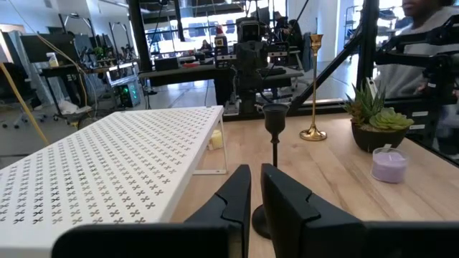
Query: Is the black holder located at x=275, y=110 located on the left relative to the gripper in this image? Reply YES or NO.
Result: NO.
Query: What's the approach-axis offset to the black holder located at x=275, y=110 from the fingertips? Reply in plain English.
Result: Measured along the approach axis, the fingertips are short of the black holder located at x=275, y=110 by 156 mm.
